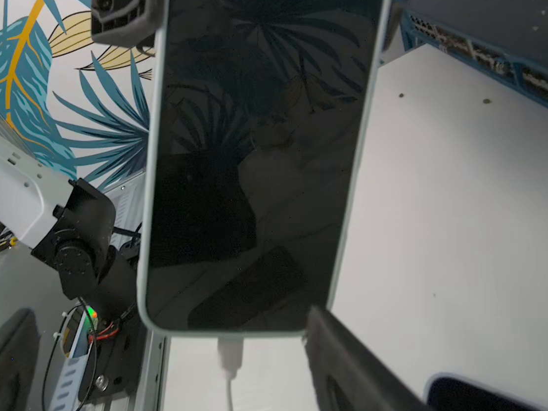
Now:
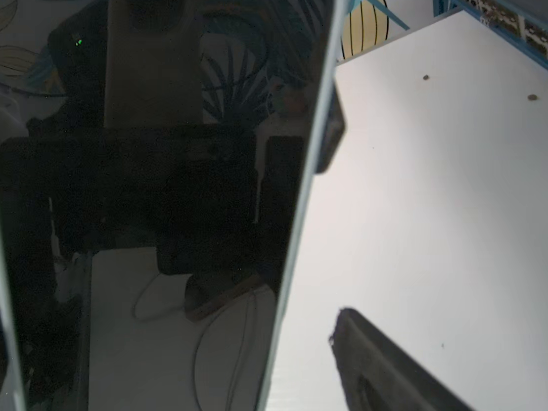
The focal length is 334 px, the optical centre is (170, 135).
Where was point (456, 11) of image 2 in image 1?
[421, 45]
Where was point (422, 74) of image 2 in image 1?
[397, 93]
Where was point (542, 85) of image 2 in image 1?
[492, 91]
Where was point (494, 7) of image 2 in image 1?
[449, 36]
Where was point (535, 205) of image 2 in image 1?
[496, 178]
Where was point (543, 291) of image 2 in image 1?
[507, 240]
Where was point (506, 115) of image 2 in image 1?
[467, 116]
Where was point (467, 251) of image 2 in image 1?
[445, 220]
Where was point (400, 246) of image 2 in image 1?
[391, 224]
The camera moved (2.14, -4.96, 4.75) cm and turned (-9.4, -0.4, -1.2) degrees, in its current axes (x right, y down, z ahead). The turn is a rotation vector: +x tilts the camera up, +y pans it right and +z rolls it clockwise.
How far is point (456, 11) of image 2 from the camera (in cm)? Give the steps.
Same point in image 1: (421, 45)
Lens distortion: small, but non-square pixels can throw off triangulation
Depth by eye: about 39.6 cm
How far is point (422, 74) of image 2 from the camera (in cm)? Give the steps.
Same point in image 1: (397, 93)
Lens distortion: small
Without the rotation = (397, 93) rotated by (9.4, 0.4, 1.2) degrees = (410, 40)
Shift in y = 40 - 74 = -34 px
Pixels from centre = 40 - 135 = -95 px
Depth = (focal length * move down - pixels from centre * move ahead) / shift = (334 * (-4.96) - (-95) * 4.75) / (-34) = (-1656.64 - (-451.25)) / (-34) = -1205.39 / (-34) = 35.5 cm
